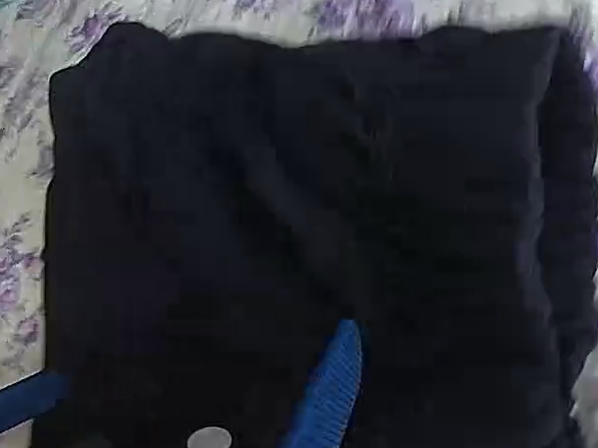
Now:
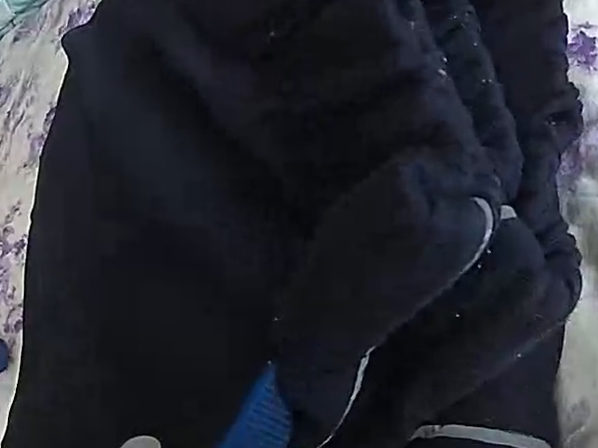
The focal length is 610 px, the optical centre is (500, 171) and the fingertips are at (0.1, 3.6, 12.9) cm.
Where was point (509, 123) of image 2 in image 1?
[554, 335]
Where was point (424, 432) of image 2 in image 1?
out of view
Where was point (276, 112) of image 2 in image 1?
[369, 274]
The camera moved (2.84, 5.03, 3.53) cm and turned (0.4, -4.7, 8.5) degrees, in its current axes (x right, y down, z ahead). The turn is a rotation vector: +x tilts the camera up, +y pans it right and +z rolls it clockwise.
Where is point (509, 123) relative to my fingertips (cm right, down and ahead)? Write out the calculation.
Same point in image 1: (554, 335)
Lens distortion: small
Corrected for the turn = (554, 335) rotated by (-0.4, 4.7, -8.5) degrees = (629, 328)
Parallax in y = 328 − 123 = 205 px
Pixels from centre = 328 − 171 = 157 px
Depth = (focal length × move down − pixels from centre × move ahead) / parallax = (610 × 5.03 − 157 × 3.53) / 205 = (3068.3 − 554.21) / 205 = 2514.09 / 205 = 12.3 cm
Right of the camera = (x − centre x) × depth / focal length = (509 − 500) × 12.3 / 610 = 0.2 cm
Down from the camera = (y − centre y) × depth / focal length = (123 − 171) × 12.3 / 610 = -1.0 cm
From the fingertips = (right, down, depth) − fingertips = (0.2, -1.0, 12.3) − (0.1, 3.6, 12.9) = (0.1, -4.6, -0.6) cm
Between the fingers? no
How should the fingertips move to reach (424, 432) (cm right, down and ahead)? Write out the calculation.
Same point in image 1: out of view, so can't triangulate
Estimated depth ≈ 10.9 cm
Right of the camera ≈ -1.5 cm
Down from the camera ≈ 5.0 cm
From the fingertips = (right, down, depth) − fingertips = (-1.5, 5.0, 10.9) − (0.1, 3.6, 12.9) = (-1.6, 1.4, -2.0) cm
Between the fingers? yes
